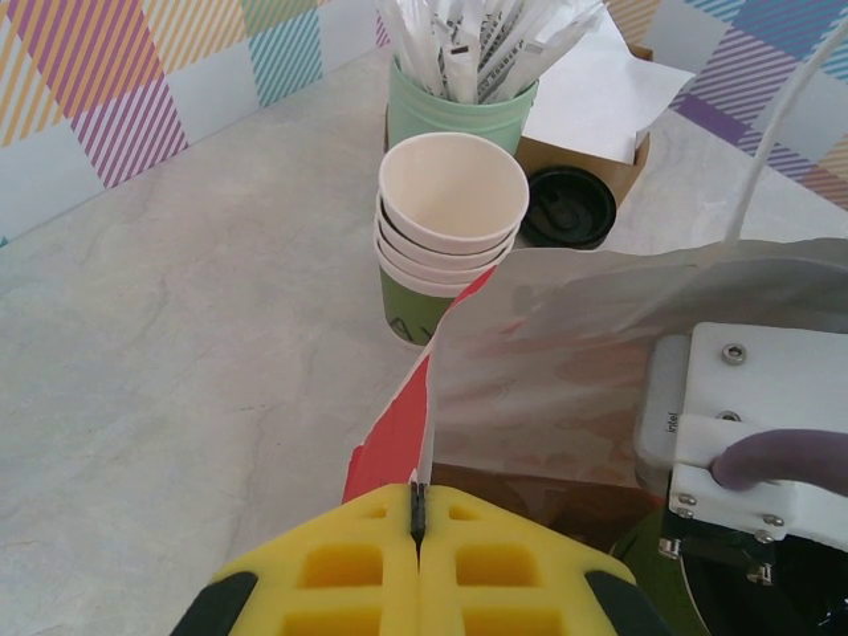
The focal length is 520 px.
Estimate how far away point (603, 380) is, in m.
0.174
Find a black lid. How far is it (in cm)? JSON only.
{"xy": [573, 204], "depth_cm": 49.6}
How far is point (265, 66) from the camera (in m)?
0.518
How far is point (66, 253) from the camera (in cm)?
43.1
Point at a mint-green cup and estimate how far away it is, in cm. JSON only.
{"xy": [416, 113], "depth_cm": 35.8}
